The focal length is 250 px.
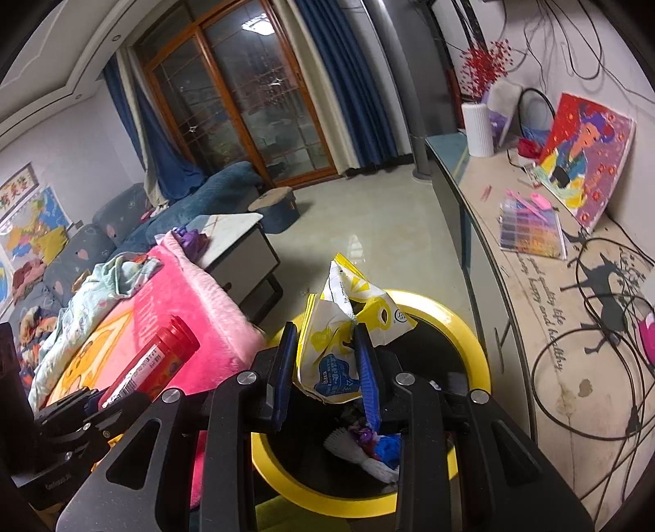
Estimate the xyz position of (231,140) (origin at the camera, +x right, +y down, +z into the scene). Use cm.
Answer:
(-100.8, -137.7, 232.8)

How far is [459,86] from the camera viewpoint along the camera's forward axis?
1200 mm

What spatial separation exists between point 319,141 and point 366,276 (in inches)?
66.53

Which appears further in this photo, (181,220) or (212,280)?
(181,220)

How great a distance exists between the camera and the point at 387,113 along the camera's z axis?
5.614 feet

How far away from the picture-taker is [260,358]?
95 mm

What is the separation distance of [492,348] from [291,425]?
1.528 ft

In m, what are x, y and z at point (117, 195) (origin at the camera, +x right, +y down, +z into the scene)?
(-2.612, -0.917, 2.252)

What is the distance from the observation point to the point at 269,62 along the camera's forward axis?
5.749ft

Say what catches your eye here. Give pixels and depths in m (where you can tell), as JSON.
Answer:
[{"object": "long TV console", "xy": [552, 286]}, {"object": "painting", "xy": [581, 155]}, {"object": "red bottle", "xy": [151, 364], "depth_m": 0.123}, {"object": "coffee table", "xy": [241, 245], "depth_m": 0.962}, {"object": "colour sheet", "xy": [532, 229], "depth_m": 0.364}, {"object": "white vase", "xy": [477, 127], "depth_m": 0.649}]

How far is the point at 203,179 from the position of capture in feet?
7.351

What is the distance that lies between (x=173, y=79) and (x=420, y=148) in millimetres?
2696

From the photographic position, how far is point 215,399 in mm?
67

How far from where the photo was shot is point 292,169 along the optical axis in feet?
8.309

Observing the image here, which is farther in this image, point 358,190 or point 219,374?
point 358,190

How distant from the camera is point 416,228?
128.1 centimetres

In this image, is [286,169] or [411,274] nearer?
[411,274]

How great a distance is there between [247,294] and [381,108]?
1.675m
